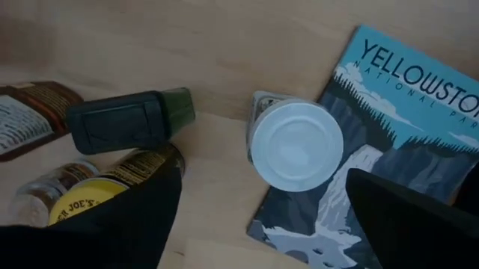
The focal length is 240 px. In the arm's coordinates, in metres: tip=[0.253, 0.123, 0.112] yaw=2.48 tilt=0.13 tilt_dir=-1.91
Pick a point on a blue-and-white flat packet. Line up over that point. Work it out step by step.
Blue-and-white flat packet: pixel (389, 112)
Spot straight below the gripper: (263, 169)
Offset right in the picture ≈ 0.121 m
Offset up in the picture ≈ 0.013 m
Picture right, in the arm's axes = (cos(yaw), sin(yaw)) = (cos(2.48), sin(2.48)) = (-0.789, 0.614)
Picture up, in the arm's axes = (-sin(yaw), cos(yaw)) = (-0.614, -0.789)
Move = offset right × picture right + offset up × picture up = 0.121 × (-0.789, 0.614) + 0.013 × (-0.614, -0.789) = (-0.103, 0.064) m
New position = tip + move = (0.253, 0.123) + (-0.103, 0.064) = (0.150, 0.187) m
Distance to move = √((-0.103)² + 0.064²) = 0.121 m
Already lined up (within 0.02 m)? 0.121 ≥ 0.02, so no
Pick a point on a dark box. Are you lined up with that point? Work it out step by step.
Dark box: pixel (127, 119)
Spot straight below the gripper: (263, 169)
Offset right in the picture ≈ -0.077 m
Offset up in the picture ≈ 0.020 m
Picture right, in the arm's axes = (cos(yaw), sin(yaw)) = (cos(2.48), sin(2.48)) = (-0.789, 0.614)
Picture up, in the arm's axes = (-sin(yaw), cos(yaw)) = (-0.614, -0.789)
Move = offset right × picture right + offset up × picture up = -0.077 × (-0.789, 0.614) + 0.020 × (-0.614, -0.789) = (0.048, -0.063) m
New position = tip + move = (0.253, 0.123) + (0.048, -0.063) = (0.301, 0.060) m
Distance to move = √(0.048² + (-0.063)²) = 0.079 m
Lined up (within 0.02 m)? 0.079 ≥ 0.02, so no
